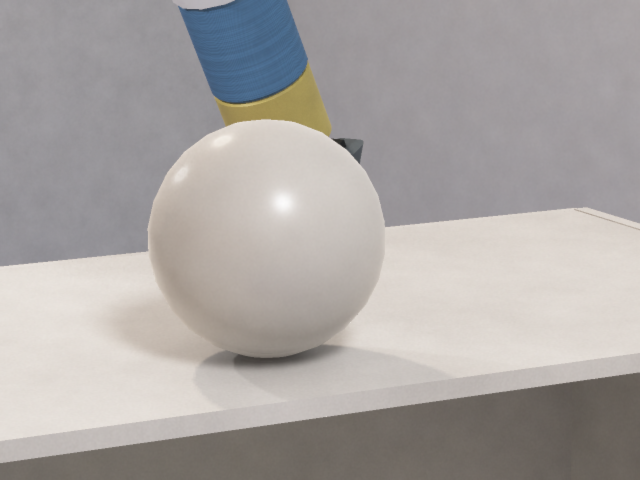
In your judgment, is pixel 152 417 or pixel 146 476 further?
pixel 146 476

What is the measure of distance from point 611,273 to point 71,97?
11.225 feet

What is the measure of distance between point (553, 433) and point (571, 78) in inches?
112.43

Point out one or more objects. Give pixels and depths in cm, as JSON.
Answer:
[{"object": "ball", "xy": [266, 238], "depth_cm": 55.5}]

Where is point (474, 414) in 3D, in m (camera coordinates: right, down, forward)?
(0.059, 0.067, 0.801)

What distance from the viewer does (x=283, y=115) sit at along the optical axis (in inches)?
52.21

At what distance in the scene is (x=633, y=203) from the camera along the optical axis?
354.4 centimetres

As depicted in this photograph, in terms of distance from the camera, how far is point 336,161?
571 millimetres

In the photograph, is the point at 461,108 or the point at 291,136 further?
the point at 461,108

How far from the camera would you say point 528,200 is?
3.76 metres

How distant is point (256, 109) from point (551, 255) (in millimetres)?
618

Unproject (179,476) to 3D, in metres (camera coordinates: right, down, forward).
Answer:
(-0.050, 0.085, 0.752)

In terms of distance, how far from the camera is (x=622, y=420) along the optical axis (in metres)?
0.79

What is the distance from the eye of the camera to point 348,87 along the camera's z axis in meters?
4.17

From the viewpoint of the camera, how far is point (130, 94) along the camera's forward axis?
13.549 ft

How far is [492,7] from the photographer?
3.78m

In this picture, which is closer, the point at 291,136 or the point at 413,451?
the point at 291,136

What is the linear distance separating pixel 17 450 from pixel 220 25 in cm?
79.5
